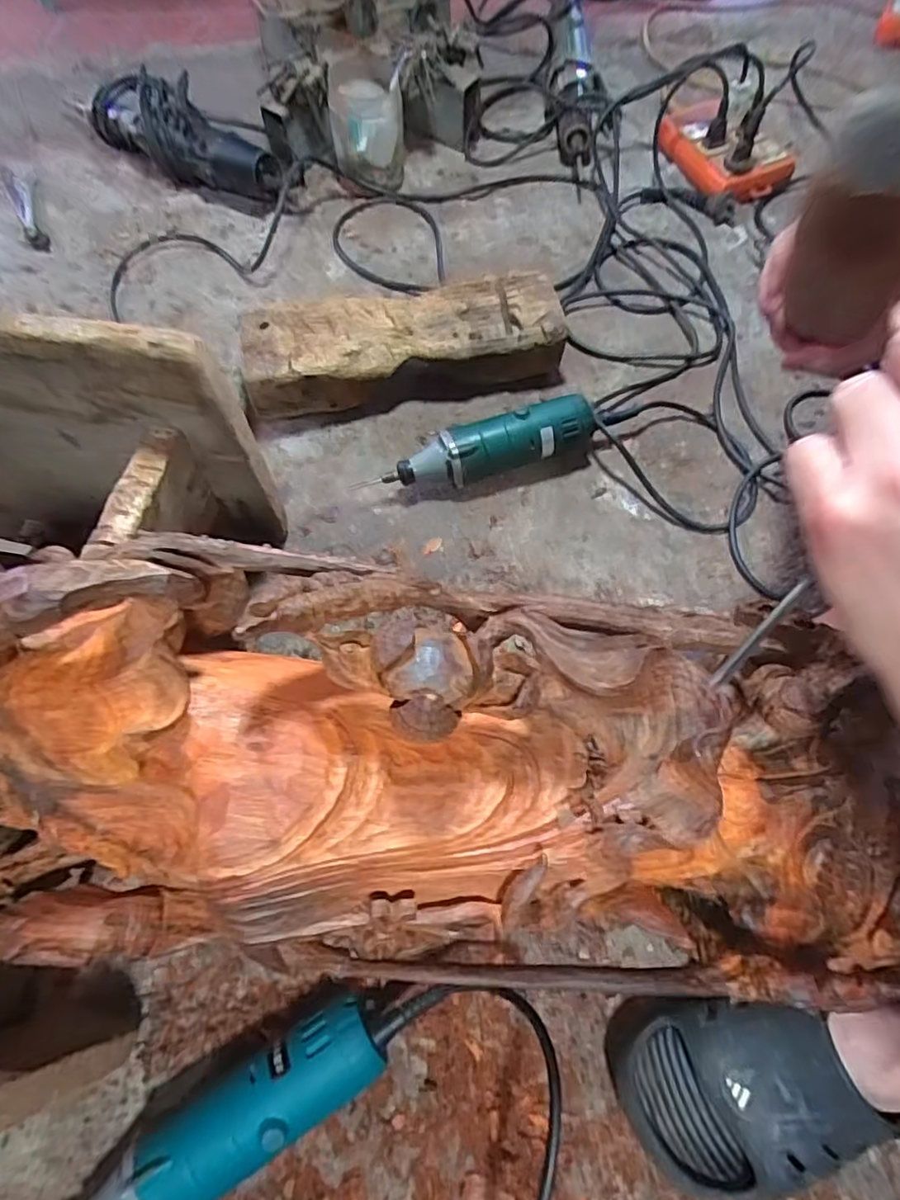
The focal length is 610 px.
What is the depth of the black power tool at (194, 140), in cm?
80.5
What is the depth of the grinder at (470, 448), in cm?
59.4
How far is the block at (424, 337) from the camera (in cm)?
65.2
